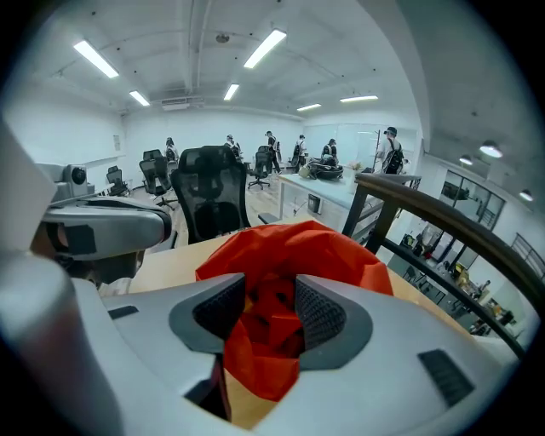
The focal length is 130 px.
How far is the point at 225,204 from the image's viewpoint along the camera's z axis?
0.90 metres

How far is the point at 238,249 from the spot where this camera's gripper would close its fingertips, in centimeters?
5.8

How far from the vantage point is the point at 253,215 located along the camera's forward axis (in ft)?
7.44

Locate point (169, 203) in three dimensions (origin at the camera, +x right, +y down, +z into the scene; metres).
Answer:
(-2.375, -0.228, 2.606)

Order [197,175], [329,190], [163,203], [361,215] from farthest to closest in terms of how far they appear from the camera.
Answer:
[163,203], [329,190], [197,175], [361,215]

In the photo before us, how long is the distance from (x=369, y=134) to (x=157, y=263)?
5590 mm

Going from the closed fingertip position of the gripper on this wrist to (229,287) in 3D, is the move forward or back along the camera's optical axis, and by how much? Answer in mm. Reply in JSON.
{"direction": "back", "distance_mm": 33}

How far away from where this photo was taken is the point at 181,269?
0.34 m

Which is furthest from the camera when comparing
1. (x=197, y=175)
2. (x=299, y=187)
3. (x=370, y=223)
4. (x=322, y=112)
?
(x=322, y=112)

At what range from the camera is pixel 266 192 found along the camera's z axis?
3.29m

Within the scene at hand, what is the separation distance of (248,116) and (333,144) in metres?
3.44

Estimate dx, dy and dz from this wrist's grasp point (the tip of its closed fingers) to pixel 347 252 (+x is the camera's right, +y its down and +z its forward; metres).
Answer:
(0.087, -0.012, 0.012)

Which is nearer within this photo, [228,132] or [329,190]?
[329,190]

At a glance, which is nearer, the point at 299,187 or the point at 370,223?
the point at 370,223

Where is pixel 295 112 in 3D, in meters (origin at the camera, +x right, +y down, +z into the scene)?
(1.200, -4.597, 4.913)

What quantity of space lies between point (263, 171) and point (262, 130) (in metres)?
2.83

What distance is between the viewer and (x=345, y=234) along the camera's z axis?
631 mm

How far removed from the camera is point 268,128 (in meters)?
4.88

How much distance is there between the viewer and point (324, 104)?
4.11 metres

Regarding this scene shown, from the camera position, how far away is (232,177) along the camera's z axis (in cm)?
86.3

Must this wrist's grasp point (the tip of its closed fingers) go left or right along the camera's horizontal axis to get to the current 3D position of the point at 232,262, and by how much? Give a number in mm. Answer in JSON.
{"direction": "left", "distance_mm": 38}

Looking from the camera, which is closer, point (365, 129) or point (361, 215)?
point (361, 215)

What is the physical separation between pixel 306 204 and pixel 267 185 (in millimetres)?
1620

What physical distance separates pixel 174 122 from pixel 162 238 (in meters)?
5.57

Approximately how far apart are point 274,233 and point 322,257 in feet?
0.21

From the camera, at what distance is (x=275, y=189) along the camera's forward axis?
3.47m

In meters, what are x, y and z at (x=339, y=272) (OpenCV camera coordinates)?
(0.079, 0.066, 0.127)
